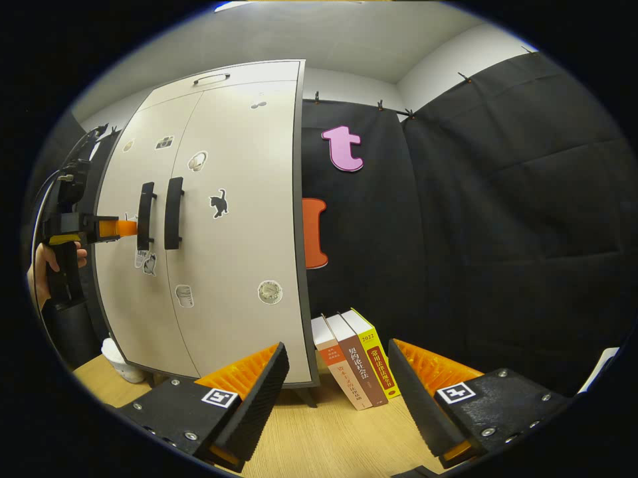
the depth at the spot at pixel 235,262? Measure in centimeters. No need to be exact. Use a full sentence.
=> The camera is separated from the spot at pixel 235,262 by 34 cm.
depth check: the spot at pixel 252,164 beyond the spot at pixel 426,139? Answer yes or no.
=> no
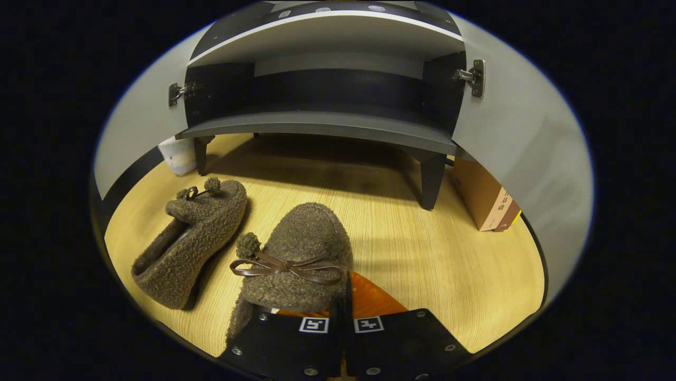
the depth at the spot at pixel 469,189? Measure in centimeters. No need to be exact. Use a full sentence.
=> The camera is separated from the spot at pixel 469,189 by 25 cm.
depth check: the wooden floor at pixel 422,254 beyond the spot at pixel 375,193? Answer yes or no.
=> no
